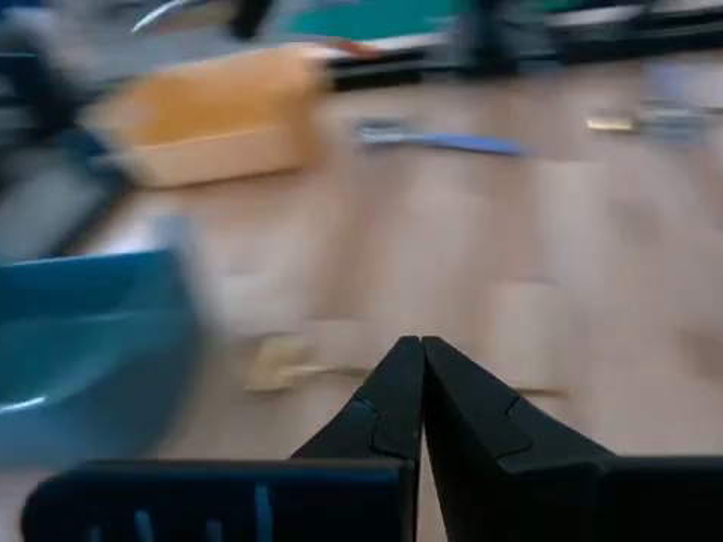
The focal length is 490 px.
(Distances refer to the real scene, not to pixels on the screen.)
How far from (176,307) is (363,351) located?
109 millimetres

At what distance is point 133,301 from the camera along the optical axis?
1.171ft

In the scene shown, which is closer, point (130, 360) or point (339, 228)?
point (130, 360)

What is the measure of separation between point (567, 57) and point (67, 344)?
1.805 ft

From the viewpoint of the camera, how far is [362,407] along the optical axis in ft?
0.231

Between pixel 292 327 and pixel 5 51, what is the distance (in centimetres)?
355.8

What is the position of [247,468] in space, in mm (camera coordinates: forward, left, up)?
(35, 8, -14)

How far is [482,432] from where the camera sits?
0.209 ft

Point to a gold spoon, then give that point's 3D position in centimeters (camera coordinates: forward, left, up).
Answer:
(288, 362), at (29.8, 4.4, -5.5)

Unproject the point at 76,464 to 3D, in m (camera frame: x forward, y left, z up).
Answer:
(0.260, 0.151, -0.102)

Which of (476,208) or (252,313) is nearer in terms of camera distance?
(252,313)

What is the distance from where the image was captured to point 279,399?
0.917 feet

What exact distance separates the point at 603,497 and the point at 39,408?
239 mm

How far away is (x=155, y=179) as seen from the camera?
491 mm

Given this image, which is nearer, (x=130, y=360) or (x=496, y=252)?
(x=130, y=360)

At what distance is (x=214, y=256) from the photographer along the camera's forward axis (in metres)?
0.397

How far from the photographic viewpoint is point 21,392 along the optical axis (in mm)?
320

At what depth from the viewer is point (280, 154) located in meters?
0.460
